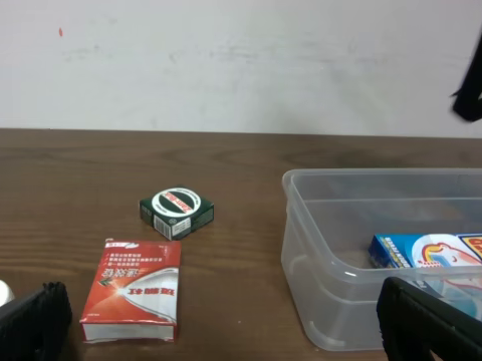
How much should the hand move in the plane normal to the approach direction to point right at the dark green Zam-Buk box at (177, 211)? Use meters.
0.044 m to the left and 0.117 m down

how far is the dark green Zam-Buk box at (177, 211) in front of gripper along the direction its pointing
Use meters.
about 0.241 m

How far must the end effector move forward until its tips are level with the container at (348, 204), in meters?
about 0.216 m

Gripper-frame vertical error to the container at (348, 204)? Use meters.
0.094 m down

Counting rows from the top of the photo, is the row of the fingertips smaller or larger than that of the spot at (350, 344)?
smaller

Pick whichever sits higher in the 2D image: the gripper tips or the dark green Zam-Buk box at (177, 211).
the dark green Zam-Buk box at (177, 211)

